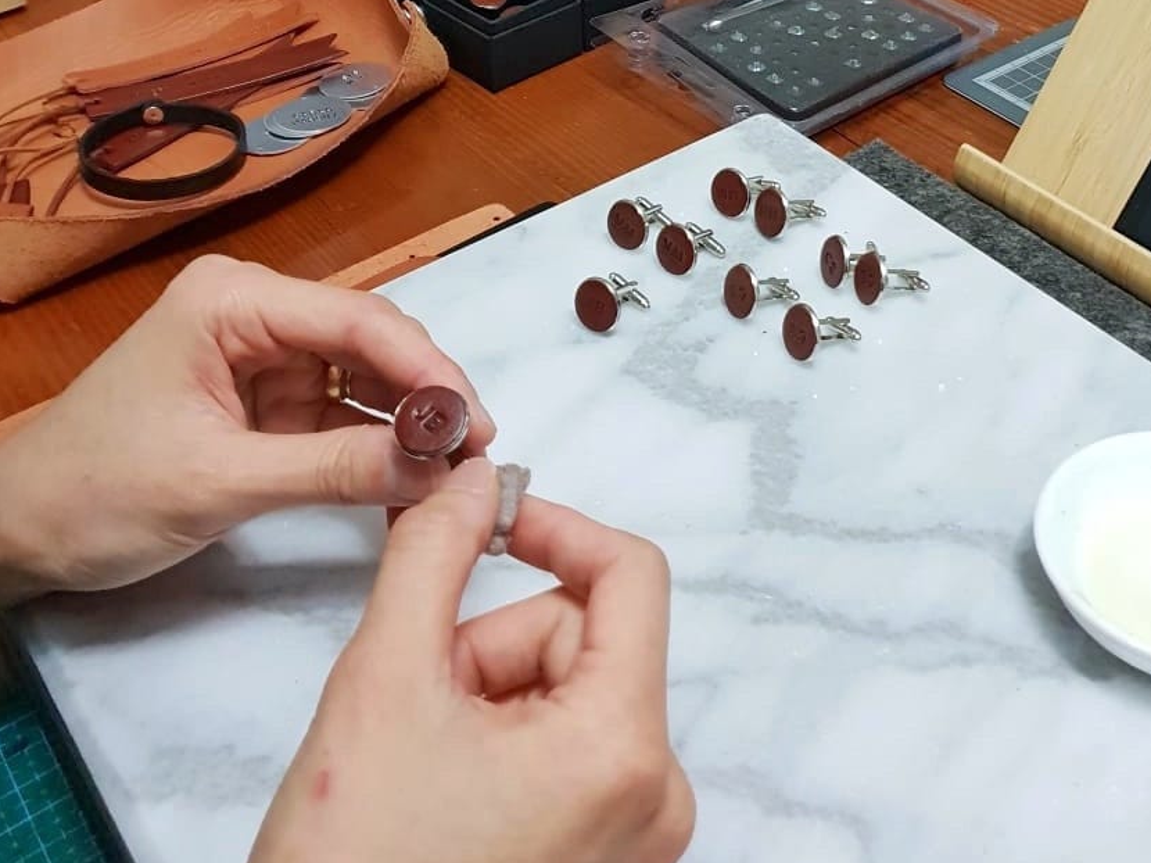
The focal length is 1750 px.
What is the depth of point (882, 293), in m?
0.547
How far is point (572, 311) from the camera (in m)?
0.541
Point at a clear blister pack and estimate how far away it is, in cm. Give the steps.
Pixel: (796, 39)
Endpoints: (592, 24), (997, 27)
Span in pixels = sqrt((997 - 592)**2 + (27 - 24)**2) = 405 px
Physical span ~ 15.7 cm
Distance = focal length * physical span / span in pixels = 1750 * 15.7 / 405 = 67.8 cm
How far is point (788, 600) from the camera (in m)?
0.477
